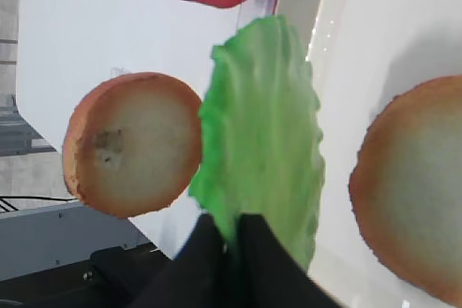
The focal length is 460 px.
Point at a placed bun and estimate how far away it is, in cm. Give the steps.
Pixel: (440, 176)
Edges: (439, 78), (439, 298)
Size in the image = 298 - 78 = 220 px
Actual size: about 9.0 cm
Depth = focal length * actual size / size in the image = 460 * 9.0 / 220 = 18.8 cm
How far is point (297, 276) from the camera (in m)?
0.086
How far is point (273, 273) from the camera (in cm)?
8.7
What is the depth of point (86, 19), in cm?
45.3
